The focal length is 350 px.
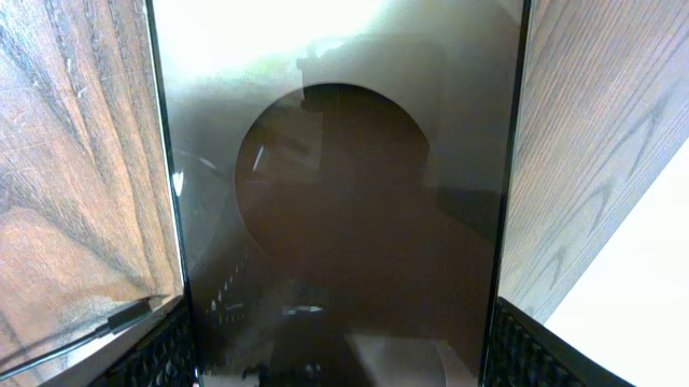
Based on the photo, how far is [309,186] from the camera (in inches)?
3.26

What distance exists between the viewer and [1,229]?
0.162 metres

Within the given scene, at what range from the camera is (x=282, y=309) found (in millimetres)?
92

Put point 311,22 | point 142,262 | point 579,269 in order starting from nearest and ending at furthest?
1. point 311,22
2. point 142,262
3. point 579,269

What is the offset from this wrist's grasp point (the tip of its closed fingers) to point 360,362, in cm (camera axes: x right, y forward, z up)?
(0.5, 0.1, -1.3)

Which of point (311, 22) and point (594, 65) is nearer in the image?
point (311, 22)

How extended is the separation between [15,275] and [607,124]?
43.1 cm

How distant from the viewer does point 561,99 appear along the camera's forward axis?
25.9 centimetres

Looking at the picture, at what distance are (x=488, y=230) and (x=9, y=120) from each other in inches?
7.07

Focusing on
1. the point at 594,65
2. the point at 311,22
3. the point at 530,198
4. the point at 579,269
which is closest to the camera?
the point at 311,22

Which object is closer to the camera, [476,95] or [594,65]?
[476,95]

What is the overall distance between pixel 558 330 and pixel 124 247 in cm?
67.7

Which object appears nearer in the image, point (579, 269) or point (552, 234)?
point (552, 234)

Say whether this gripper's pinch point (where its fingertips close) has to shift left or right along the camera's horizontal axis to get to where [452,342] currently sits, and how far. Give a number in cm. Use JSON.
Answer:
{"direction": "right", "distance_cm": 2.9}

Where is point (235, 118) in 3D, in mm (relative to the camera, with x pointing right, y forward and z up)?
(-25, 78, 17)

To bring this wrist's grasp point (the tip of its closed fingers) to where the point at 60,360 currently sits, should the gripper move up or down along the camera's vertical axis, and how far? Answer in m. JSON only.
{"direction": "down", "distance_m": 0.077}

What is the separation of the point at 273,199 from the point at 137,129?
11.1cm

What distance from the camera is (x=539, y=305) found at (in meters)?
0.554

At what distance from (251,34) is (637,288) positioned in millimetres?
597

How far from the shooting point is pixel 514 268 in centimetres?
41.9

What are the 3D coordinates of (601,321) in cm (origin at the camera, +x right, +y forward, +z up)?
(38.8, 52.9, -19.6)

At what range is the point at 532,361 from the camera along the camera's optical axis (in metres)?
0.069

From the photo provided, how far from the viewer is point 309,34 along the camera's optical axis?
0.235 ft

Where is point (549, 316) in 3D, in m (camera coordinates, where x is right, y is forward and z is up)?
(0.360, 0.616, -0.218)

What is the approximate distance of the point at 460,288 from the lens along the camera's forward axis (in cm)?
8.9

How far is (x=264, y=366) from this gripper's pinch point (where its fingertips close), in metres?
0.026
